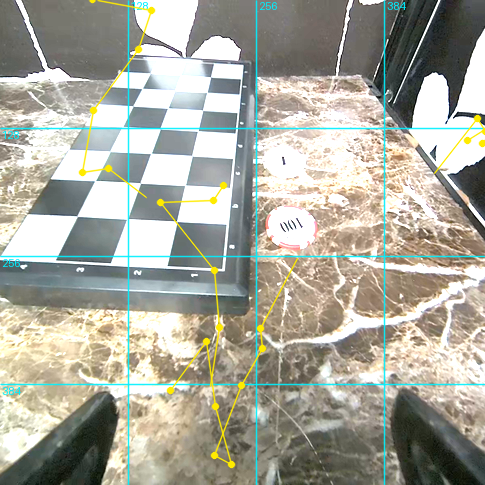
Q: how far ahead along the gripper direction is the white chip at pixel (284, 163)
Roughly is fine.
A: Approx. 198 millimeters
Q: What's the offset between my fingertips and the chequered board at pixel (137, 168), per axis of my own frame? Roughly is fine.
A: Left: 83 millimeters, up: 47 millimeters and forward: 139 millimeters
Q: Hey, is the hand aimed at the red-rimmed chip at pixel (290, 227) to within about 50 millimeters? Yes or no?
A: Yes
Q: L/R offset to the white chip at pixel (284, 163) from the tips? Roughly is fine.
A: Right: 31 millimeters
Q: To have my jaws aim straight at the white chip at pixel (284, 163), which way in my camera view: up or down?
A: Up
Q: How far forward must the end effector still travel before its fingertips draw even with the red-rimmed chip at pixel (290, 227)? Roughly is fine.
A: Approx. 133 millimeters
